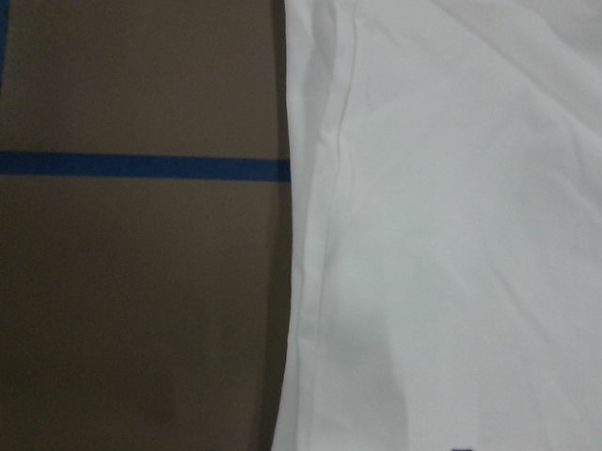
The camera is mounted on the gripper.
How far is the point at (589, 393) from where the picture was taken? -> 18.9 cm
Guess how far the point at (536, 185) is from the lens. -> 19.8 cm
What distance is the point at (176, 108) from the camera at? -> 19.2 cm
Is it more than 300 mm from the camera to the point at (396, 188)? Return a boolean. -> False
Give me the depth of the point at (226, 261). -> 18.5 cm
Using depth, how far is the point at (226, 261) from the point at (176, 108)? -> 7.1 cm
